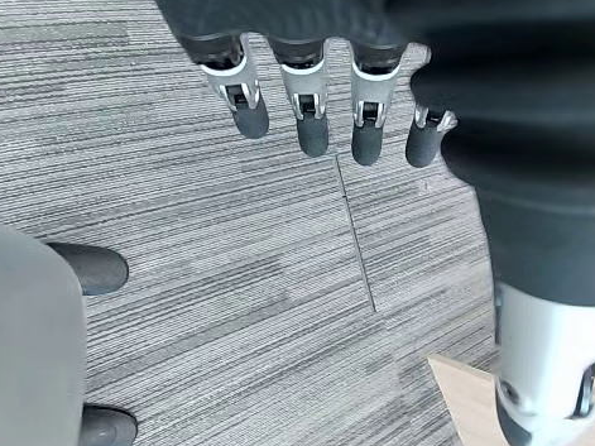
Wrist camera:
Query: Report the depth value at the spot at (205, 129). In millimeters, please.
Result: I'd estimate 626 millimeters.
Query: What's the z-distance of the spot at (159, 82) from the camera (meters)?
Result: 0.605 meters or so.
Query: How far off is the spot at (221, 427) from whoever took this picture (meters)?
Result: About 0.612 meters.
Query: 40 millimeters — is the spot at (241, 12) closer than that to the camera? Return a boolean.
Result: False
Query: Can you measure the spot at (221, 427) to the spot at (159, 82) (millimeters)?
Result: Close to 521 millimeters.
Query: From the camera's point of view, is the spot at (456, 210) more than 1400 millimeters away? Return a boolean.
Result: False
